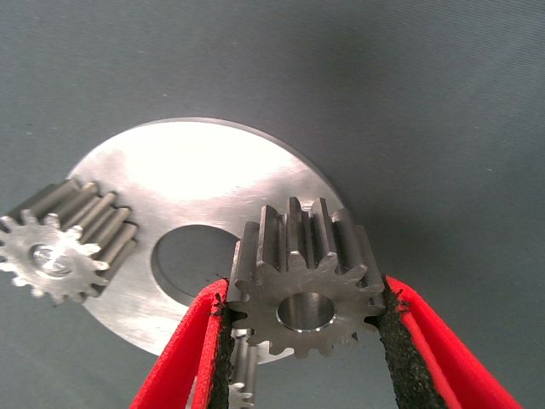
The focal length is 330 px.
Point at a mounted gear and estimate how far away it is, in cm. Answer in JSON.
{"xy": [305, 276], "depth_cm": 8.0}
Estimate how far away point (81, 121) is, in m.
0.13
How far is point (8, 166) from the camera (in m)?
0.14
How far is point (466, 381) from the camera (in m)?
0.06
